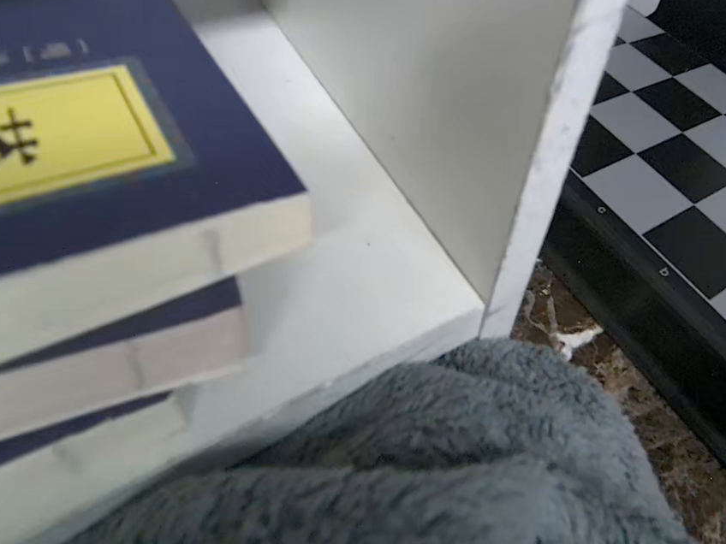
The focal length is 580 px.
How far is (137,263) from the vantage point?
8.5 cm

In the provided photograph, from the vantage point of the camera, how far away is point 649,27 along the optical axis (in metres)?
0.358

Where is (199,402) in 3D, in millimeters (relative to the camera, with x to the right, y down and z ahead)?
(-25, 20, 104)

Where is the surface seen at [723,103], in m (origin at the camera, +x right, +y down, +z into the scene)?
(0.218, -0.095, 0.307)

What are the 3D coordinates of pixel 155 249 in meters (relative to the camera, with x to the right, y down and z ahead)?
(-0.027, -0.003, 0.085)

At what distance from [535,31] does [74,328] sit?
0.073 metres

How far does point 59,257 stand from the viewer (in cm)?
8.2

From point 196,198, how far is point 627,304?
21.0cm

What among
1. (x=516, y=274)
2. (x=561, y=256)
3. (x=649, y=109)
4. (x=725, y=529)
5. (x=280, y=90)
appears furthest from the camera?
(x=649, y=109)

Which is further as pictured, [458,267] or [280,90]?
[280,90]

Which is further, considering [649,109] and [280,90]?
[649,109]

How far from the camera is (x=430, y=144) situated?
0.382 ft

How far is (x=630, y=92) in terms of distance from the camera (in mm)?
308

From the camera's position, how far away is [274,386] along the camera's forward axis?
4.21 inches

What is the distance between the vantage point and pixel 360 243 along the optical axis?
0.419 feet

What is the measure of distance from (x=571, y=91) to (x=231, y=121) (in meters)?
0.056

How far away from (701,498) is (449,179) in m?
0.185

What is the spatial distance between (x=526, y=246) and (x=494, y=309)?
17 mm

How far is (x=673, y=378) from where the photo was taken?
23.5cm

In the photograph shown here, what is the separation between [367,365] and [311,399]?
0.011m

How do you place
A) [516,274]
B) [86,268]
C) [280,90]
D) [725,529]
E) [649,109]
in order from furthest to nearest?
[649,109] > [725,529] > [280,90] > [516,274] > [86,268]

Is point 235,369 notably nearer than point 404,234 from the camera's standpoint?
Yes

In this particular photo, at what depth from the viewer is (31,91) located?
104mm
